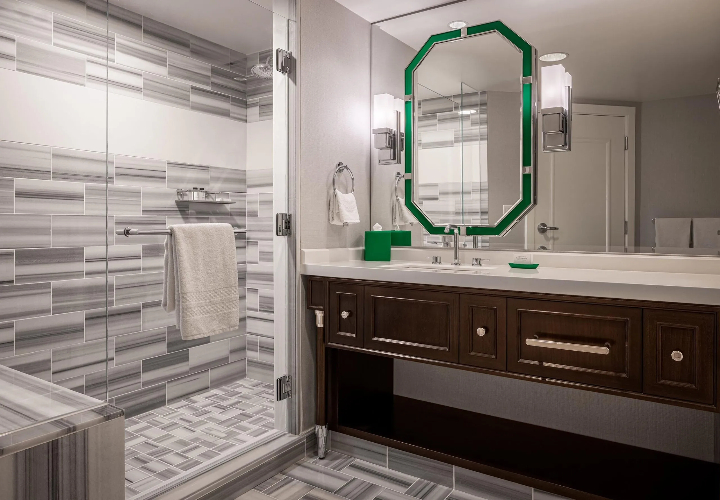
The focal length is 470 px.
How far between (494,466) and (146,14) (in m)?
2.17

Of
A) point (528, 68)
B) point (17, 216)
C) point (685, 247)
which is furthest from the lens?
point (528, 68)

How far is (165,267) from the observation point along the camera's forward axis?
189 cm

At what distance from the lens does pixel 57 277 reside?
1.43 meters

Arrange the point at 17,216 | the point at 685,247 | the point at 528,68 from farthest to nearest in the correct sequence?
the point at 528,68 → the point at 685,247 → the point at 17,216

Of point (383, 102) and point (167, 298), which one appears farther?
point (383, 102)

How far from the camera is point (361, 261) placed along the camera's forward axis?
2492 mm

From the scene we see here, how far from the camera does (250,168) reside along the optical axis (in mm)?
2119

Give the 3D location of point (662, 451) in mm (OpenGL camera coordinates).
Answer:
(1261, -838, -1961)

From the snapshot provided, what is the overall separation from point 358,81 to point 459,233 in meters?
1.00

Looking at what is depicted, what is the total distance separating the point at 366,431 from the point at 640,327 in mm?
1248

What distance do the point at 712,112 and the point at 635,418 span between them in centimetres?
129

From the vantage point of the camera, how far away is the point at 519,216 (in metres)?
2.28

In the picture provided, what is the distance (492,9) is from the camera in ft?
7.58

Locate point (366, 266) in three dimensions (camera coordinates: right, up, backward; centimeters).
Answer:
(3, -7, -210)

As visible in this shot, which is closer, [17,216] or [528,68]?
[17,216]

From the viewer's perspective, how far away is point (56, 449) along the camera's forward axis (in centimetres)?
81

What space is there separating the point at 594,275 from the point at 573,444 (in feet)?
2.67

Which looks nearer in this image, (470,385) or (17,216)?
(17,216)

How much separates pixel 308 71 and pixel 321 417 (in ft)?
5.41

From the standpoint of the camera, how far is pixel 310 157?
2281 mm

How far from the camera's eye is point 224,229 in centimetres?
206

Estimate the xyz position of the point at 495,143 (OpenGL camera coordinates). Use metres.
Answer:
(0.68, 0.53, -2.36)
